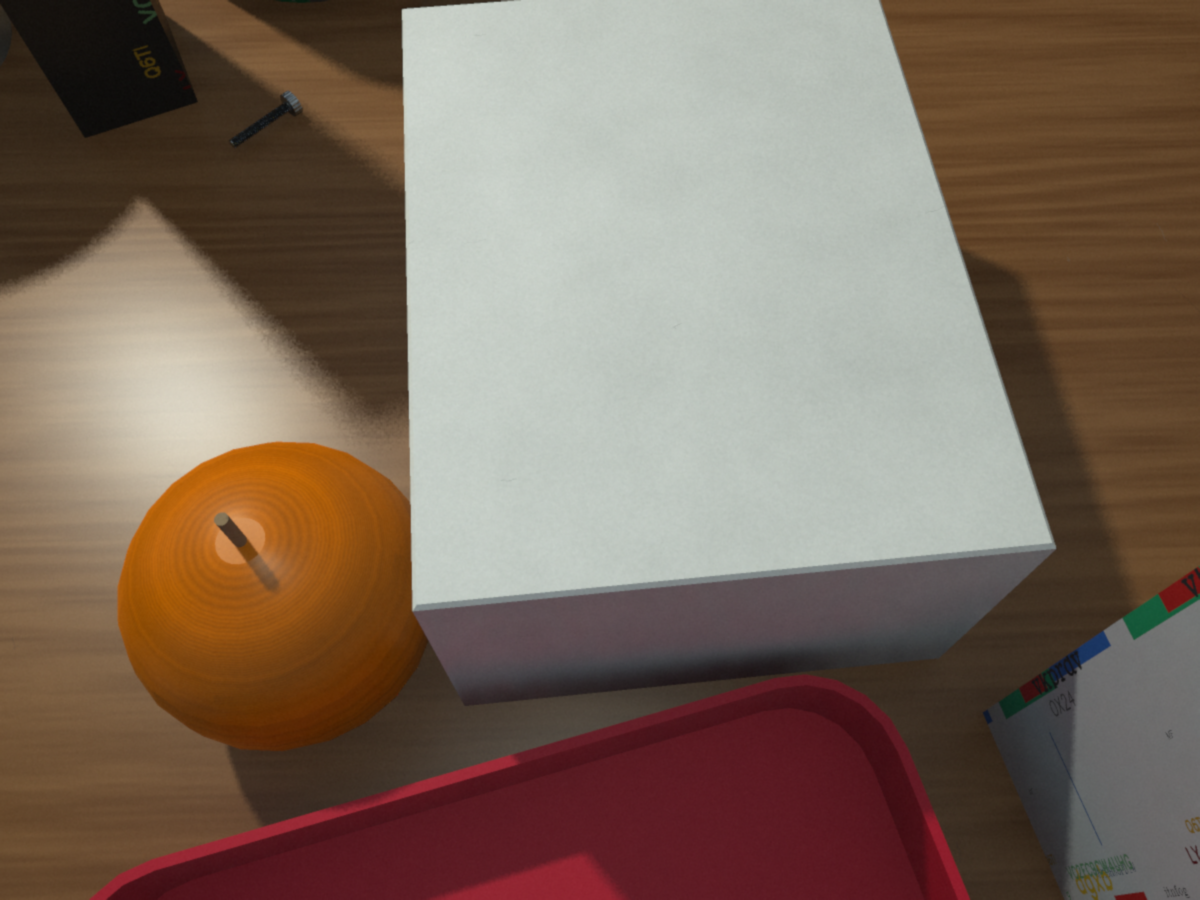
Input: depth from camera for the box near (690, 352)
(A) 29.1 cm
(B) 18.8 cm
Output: (B) 18.8 cm
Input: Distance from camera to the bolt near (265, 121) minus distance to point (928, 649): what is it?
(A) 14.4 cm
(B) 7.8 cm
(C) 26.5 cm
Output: (B) 7.8 cm
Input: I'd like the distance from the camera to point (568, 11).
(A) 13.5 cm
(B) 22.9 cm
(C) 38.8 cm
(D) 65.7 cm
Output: (B) 22.9 cm
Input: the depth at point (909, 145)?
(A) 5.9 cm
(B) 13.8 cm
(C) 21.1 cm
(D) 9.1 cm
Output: (C) 21.1 cm
